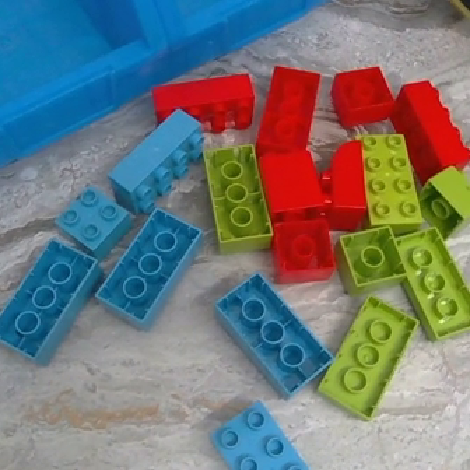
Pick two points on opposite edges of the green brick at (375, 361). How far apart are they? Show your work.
Real span ~ 3.2 cm
Edges: (341, 344), (395, 371)
Span in pixels = sqrt((395 - 341)**2 + (371 - 344)**2) = 60 px
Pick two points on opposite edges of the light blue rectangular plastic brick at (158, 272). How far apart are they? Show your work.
Real span ~ 3.5 cm
Edges: (126, 251), (176, 284)
Span in pixels = sqrt((176 - 126)**2 + (284 - 251)**2) = 60 px
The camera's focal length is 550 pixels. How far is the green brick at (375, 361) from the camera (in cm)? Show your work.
Distance = focal length * real span / span in pixels = 550 * 3.2 / 60 = 29.3 cm
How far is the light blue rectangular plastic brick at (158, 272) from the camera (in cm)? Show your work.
Distance = focal length * real span / span in pixels = 550 * 3.5 / 60 = 32.1 cm
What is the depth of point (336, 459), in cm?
28.9
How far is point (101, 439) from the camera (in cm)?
29.2
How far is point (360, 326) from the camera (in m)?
0.31
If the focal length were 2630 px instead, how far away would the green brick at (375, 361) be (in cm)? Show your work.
Distance = focal length * real span / span in pixels = 2630 * 3.2 / 60 = 140.3 cm
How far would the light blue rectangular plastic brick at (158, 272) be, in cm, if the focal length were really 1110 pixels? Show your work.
Distance = focal length * real span / span in pixels = 1110 * 3.5 / 60 = 64.8 cm
